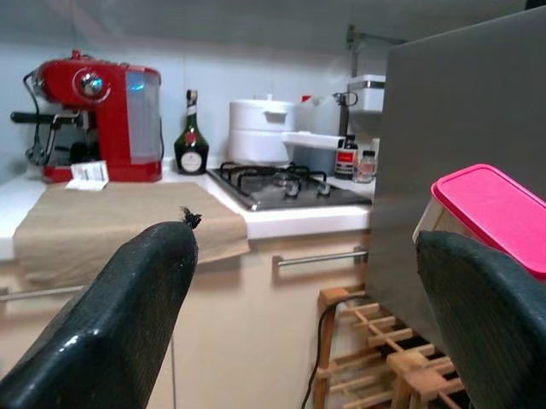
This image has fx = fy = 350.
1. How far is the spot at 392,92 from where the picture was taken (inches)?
About 22.8 in from the camera.
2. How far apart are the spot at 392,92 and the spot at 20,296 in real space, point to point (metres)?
I'd say 0.642 m.
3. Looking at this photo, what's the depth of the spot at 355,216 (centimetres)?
Depth: 66.8 cm.
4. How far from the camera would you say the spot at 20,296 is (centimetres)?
The depth is 47.8 cm.
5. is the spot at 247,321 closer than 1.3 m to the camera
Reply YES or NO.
YES
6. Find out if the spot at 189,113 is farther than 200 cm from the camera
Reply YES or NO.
NO
